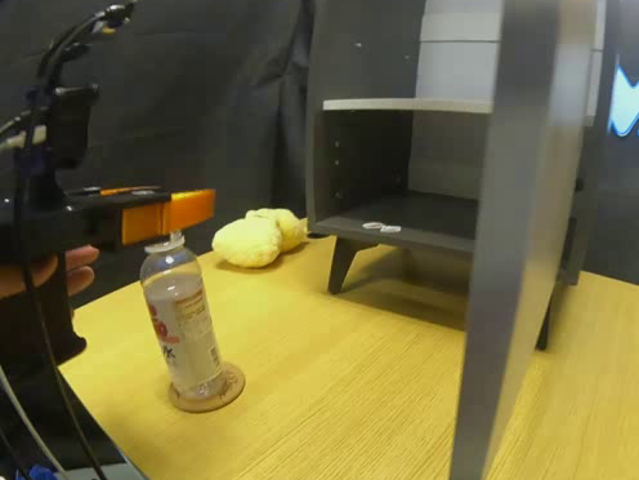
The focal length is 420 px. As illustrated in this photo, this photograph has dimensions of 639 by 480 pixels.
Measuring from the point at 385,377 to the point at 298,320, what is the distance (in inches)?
6.98

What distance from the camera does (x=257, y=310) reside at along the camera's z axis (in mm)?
598

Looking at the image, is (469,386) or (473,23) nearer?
(469,386)

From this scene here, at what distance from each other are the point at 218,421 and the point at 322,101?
50.5 cm

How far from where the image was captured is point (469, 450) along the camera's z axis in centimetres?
13.0

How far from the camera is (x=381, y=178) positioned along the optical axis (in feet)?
2.393

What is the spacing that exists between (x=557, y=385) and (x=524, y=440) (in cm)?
10.5

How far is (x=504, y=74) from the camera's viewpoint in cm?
9.3

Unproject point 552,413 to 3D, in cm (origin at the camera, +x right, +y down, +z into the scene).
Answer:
(22.8, 19.4, 32.8)

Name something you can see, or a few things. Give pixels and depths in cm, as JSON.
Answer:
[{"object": "coaster", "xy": [206, 389], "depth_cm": 40.5}, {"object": "cabinet door", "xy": [513, 180], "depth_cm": 9.8}]

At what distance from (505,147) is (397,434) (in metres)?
0.331

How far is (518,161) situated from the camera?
0.096m

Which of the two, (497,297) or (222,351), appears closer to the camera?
(497,297)

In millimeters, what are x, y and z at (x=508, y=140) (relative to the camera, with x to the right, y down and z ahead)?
(46, -31, 96)

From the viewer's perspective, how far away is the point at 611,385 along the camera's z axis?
35.0cm

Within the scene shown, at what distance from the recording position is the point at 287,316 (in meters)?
0.570

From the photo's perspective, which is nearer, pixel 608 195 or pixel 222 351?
pixel 222 351

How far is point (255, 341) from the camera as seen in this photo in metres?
0.518
